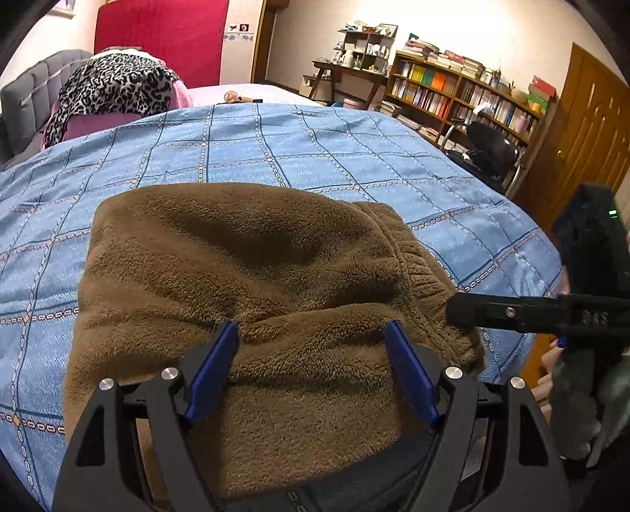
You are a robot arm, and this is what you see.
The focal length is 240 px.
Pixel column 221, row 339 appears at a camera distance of 9 cm.
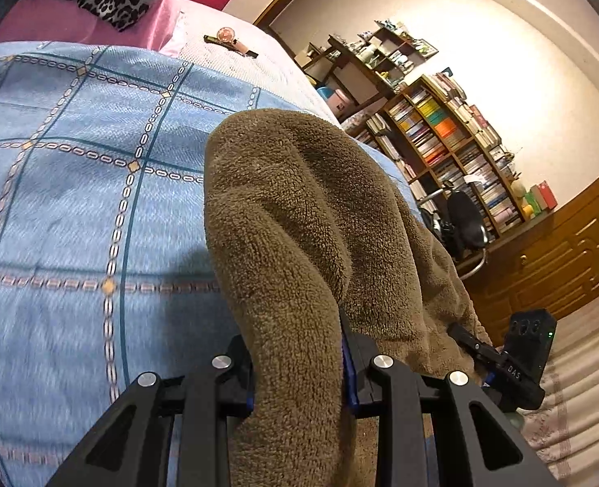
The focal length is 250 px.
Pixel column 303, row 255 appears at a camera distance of 12 cm.
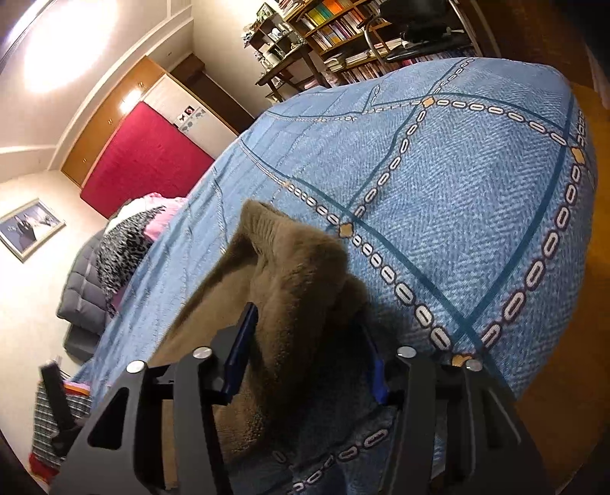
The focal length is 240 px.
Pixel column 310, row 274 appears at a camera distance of 10 cm.
